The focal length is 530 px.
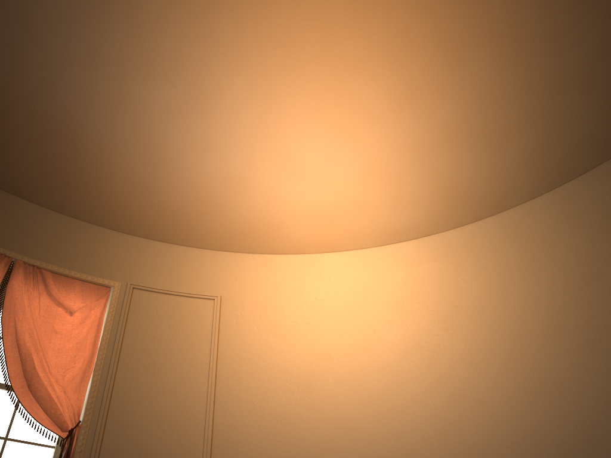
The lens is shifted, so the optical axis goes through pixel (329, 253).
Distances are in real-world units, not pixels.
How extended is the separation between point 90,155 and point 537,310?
11.0 feet

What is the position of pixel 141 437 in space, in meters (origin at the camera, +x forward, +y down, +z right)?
(3.30, 1.15, -1.18)

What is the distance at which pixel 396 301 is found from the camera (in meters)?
4.23

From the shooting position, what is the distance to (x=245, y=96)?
3.43 meters

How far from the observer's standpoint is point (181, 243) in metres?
4.39

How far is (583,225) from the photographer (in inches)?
157

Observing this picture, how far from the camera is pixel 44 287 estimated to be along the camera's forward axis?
3642 mm

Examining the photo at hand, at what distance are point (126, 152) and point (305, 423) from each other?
7.35ft

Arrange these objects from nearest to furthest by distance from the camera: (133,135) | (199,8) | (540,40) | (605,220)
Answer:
(199,8) < (540,40) < (133,135) < (605,220)

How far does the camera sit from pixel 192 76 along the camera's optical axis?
10.8 feet

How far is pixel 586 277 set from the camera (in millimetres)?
3755

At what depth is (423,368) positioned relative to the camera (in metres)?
3.81

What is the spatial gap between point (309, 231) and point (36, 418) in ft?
7.70

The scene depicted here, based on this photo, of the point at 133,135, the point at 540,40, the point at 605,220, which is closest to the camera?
the point at 540,40

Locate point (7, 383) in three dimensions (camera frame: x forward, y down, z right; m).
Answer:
(3.14, 0.77, -1.92)

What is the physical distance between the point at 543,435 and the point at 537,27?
253 cm

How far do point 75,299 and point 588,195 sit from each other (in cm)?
388

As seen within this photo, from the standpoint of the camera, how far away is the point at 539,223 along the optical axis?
4.20 metres

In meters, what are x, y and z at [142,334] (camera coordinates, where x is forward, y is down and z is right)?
(3.76, 0.58, -1.33)

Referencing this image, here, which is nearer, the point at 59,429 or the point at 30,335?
the point at 59,429

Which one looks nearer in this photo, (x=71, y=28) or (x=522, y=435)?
(x=71, y=28)

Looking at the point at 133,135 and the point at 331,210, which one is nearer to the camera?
the point at 133,135

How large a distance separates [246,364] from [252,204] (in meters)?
1.23
